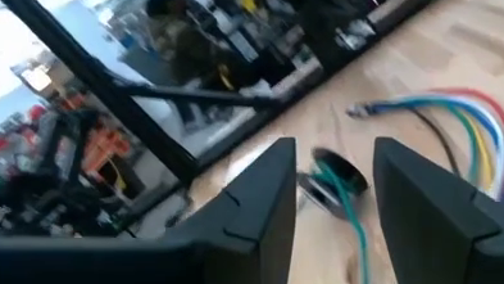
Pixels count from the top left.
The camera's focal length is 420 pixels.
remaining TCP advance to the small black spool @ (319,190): 25.4 cm
